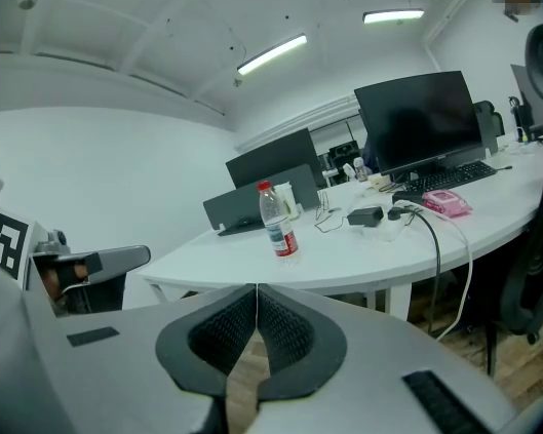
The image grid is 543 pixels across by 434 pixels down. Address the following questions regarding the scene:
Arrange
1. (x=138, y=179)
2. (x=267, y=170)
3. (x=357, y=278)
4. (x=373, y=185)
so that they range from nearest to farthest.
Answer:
(x=357, y=278)
(x=373, y=185)
(x=267, y=170)
(x=138, y=179)

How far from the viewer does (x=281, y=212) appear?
1.223 ft

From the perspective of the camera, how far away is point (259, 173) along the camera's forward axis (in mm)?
1013

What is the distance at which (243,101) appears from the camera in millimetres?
3120

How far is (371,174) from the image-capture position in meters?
1.245

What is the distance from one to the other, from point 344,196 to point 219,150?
2702 mm

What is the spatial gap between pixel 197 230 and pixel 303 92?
3368 millimetres

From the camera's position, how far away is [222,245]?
0.781 metres

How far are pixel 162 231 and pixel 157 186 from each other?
550mm

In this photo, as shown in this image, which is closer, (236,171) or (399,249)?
(399,249)

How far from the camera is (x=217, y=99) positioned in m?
2.939

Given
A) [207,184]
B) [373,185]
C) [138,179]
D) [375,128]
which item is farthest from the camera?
[207,184]

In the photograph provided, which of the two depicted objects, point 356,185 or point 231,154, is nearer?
point 356,185

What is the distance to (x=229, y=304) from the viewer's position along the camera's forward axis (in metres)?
0.080

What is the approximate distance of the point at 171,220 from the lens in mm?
1660

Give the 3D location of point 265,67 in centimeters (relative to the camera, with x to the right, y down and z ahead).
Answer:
(-8.3, -306.2, 238.6)

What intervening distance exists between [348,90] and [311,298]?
3.821 meters

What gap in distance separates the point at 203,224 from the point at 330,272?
81.83 inches

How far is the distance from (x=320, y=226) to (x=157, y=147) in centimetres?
218.5

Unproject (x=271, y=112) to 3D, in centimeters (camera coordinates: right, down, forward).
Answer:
(2.3, -234.2, 304.6)

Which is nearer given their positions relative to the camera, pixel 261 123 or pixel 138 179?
pixel 138 179

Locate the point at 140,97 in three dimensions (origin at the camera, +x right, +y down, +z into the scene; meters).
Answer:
(-1.835, -1.664, 1.394)

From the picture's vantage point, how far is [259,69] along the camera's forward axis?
240.8 centimetres
